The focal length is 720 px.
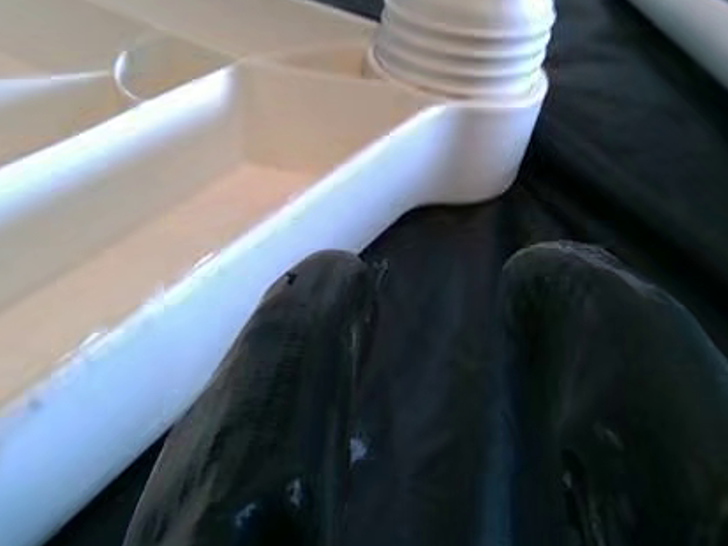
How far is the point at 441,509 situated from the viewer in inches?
5.37

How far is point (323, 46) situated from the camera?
0.217 meters

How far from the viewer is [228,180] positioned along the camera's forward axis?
208 millimetres

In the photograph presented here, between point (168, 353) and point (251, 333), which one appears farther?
point (168, 353)

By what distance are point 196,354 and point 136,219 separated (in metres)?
0.061

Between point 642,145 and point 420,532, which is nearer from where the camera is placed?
point 420,532

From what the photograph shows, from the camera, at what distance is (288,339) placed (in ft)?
0.236

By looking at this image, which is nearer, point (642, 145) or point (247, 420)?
point (247, 420)

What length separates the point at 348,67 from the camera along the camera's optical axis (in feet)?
0.702

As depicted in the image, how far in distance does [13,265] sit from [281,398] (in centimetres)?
11.7

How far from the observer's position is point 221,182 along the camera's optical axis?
20.7 cm

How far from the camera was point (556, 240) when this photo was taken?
208 millimetres

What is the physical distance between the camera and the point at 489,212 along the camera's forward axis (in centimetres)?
21.2

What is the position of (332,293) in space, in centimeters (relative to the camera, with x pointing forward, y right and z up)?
(8.1, -0.3, -0.2)

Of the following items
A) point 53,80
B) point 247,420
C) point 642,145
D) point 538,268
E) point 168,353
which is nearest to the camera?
point 247,420

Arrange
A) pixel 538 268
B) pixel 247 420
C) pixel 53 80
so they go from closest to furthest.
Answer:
1. pixel 247 420
2. pixel 538 268
3. pixel 53 80

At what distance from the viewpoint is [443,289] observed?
7.31 inches

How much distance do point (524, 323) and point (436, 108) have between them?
11.3 centimetres

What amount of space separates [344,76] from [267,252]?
7.4 centimetres

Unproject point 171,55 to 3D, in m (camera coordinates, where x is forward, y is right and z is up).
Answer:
(0.205, -0.056, 0.063)

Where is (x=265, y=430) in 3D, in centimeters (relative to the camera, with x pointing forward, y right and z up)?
(6.2, -0.8, -1.3)

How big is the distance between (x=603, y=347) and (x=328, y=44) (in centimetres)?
16.9

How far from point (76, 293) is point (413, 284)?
8.1 centimetres
